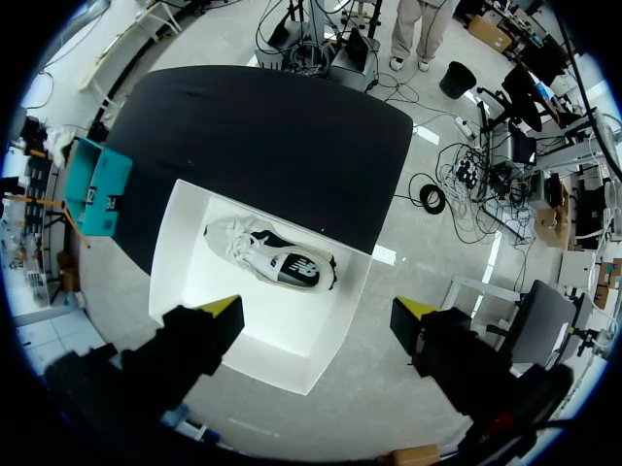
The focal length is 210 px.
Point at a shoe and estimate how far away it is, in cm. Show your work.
Pixel: (247, 242)
Opposite edges: (258, 279), (280, 236)
Apparent span = sqrt((280 - 258)**2 + (279 - 236)**2) = 48 px
Actual span ~ 9.1 cm
Depth = focal length * actual span / apparent span = 210 * 9.1 / 48 = 39.8 cm
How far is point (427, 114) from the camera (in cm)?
119.2
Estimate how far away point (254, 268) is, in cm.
35.7
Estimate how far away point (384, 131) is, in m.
0.45
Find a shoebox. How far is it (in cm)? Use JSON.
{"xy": [293, 335], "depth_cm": 44.2}
